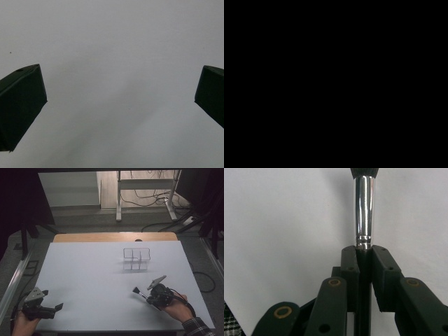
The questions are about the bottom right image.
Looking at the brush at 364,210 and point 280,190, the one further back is point 280,190.
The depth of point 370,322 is 9.4 cm.
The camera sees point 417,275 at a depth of 12.0 cm.
